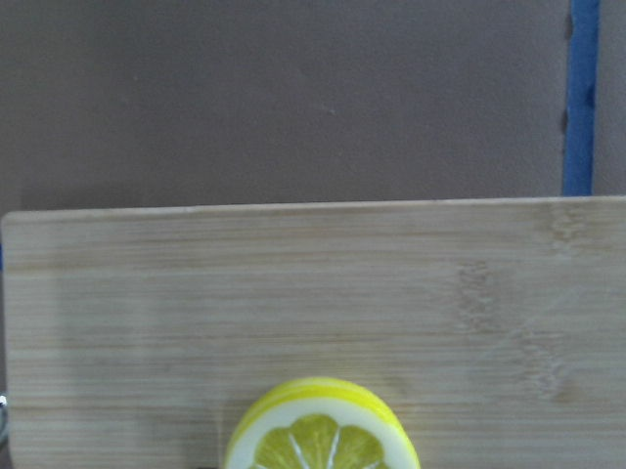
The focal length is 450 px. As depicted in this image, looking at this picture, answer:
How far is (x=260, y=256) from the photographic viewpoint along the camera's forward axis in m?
0.15

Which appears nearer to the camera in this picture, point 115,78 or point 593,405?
point 593,405

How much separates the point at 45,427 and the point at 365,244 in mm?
123

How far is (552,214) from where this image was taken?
0.14m

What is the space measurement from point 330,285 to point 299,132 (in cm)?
5.7

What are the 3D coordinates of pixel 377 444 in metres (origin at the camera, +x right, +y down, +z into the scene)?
(0.017, 0.058, 0.123)

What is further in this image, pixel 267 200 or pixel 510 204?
pixel 267 200

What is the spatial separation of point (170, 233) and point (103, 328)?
1.53 inches

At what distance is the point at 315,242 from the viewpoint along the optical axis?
14.5 cm

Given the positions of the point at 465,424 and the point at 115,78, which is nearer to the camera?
the point at 465,424

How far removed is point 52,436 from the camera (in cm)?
15.0

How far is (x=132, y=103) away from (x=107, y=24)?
0.099 feet

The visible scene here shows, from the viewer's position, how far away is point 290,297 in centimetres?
14.6

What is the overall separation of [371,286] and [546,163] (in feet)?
0.25

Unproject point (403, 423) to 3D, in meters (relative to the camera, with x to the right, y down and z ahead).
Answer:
(0.029, 0.061, 0.146)

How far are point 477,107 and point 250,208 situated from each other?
0.09 m

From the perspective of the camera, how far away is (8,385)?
15.0 centimetres

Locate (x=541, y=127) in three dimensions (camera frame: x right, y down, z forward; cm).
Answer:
(8.0, -3.7, 15.9)

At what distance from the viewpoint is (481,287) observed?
144 millimetres

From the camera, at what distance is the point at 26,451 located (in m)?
0.15

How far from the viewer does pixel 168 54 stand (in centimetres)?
16.4
